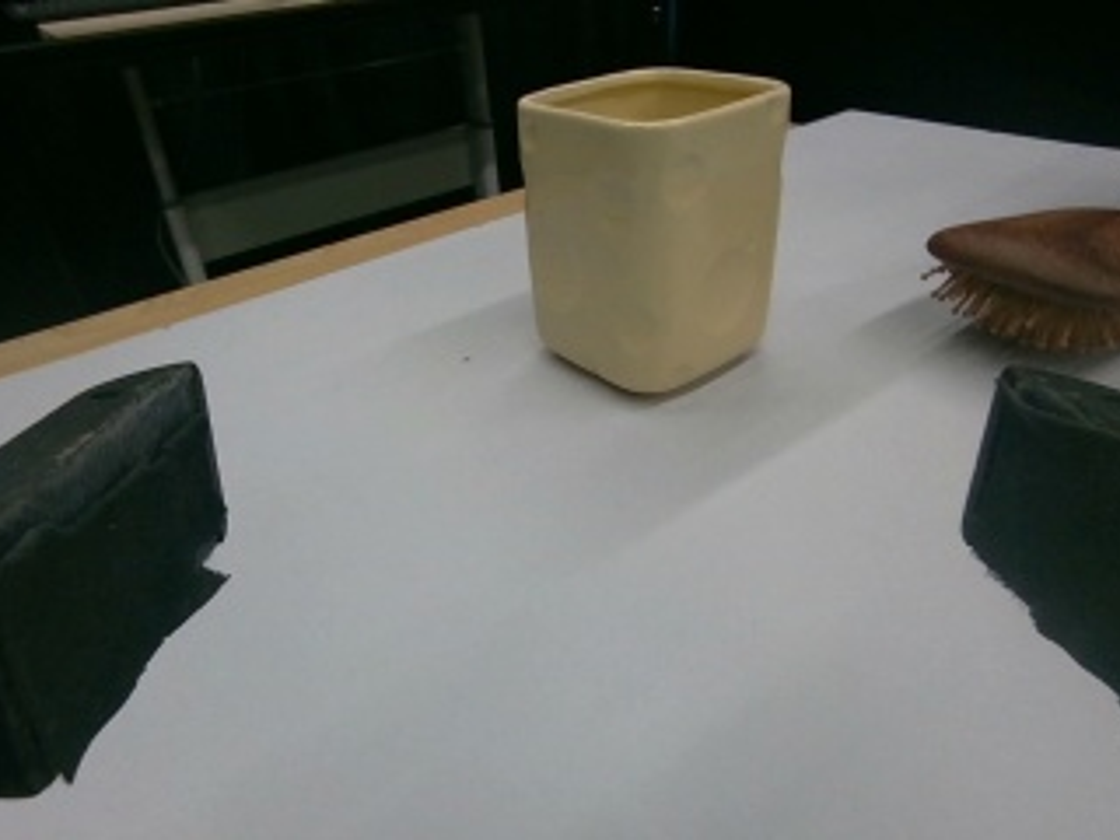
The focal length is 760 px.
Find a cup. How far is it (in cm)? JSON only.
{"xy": [652, 222], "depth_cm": 26.3}
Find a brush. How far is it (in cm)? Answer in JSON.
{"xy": [1086, 260], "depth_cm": 29.4}
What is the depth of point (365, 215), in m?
1.83
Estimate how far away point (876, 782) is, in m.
0.17
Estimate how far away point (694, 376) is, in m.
0.31
